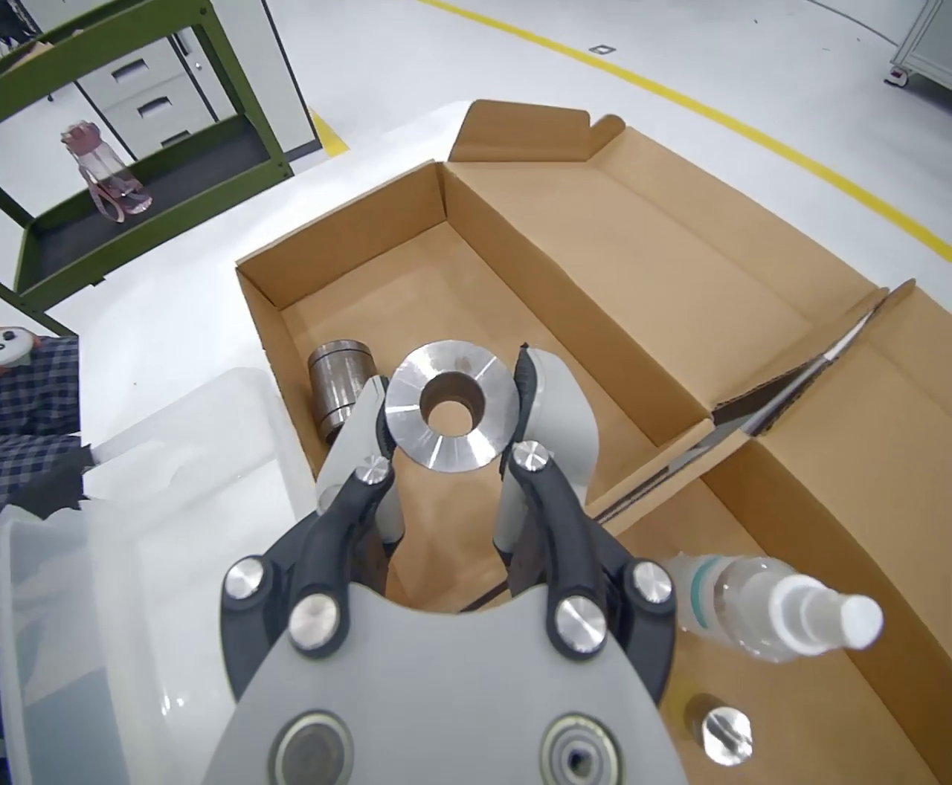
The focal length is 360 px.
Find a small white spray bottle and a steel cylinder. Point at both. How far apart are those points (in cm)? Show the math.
Small white spray bottle: at (759, 605), depth ≈ 11.7 cm
Steel cylinder: at (340, 376), depth ≈ 26.0 cm
Gap in the image plane ≈ 21.4 cm
Depth gap = 26.0 - 11.7 = 14.3 cm
Straight-line distance = sqrt(gap in the image plane^2 + depth gap^2) = sqrt(21.4^2 + 14.3^2) = 25.7 cm
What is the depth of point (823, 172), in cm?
122.9
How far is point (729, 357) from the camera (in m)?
0.224
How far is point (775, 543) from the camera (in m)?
0.203
